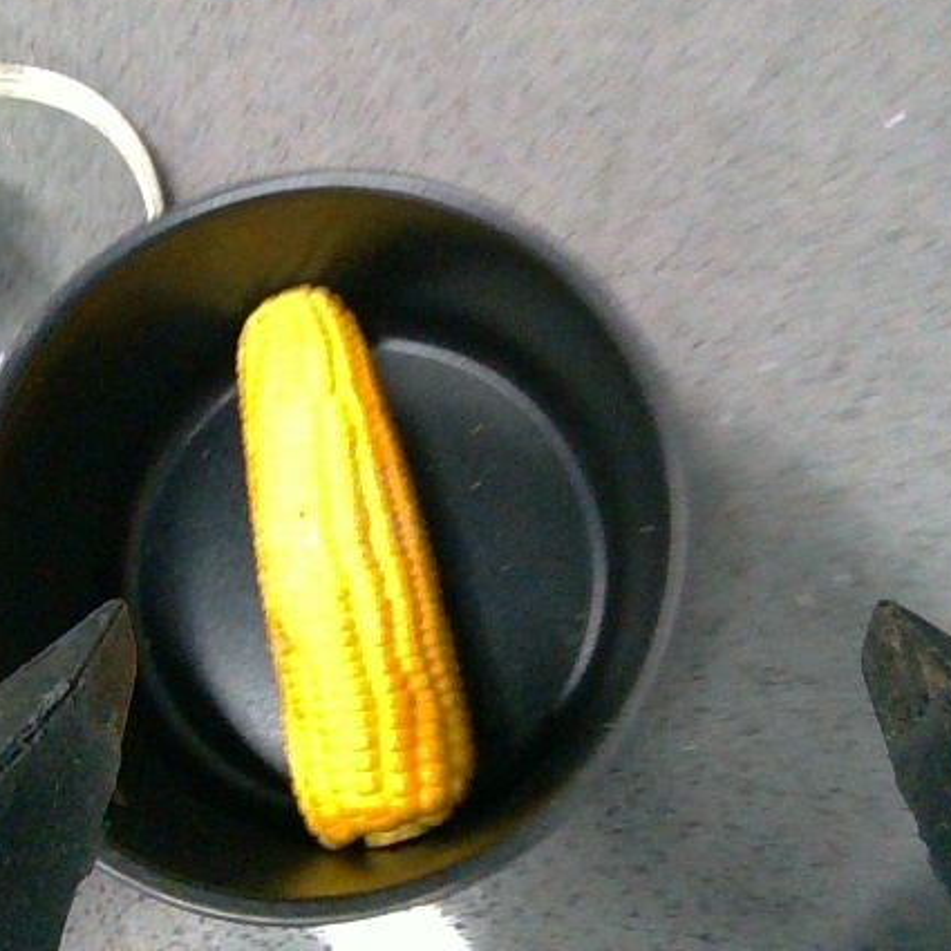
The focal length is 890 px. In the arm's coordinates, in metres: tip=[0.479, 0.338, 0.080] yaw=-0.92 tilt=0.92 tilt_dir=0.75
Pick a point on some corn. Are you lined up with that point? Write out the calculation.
Corn: at (365, 661)
Where the gripper would land if it went straight down: (504, 723)
Gap right in the image ~ -0.033 m
Gap up in the image ~ 0.011 m
Image right, in the arm's axes = (cos(yaw), sin(yaw)) = (cos(-0.92), sin(-0.92)) = (0.606, -0.796)
Image up, in the arm's axes = (-sin(yaw), cos(yaw)) = (0.796, 0.606)
Move = gap right * image right + gap up * image up = -0.033 * (0.606, -0.796) + 0.011 * (0.796, 0.606) = (-0.011, 0.033) m
New position = tip + move = (0.479, 0.338) + (-0.011, 0.033) = (0.468, 0.371) m
Distance to move = sqrt((-0.011)**2 + 0.033**2) = 0.035 m
Lined up (within 0.02 m)? 0.035 >= 0.02, so no
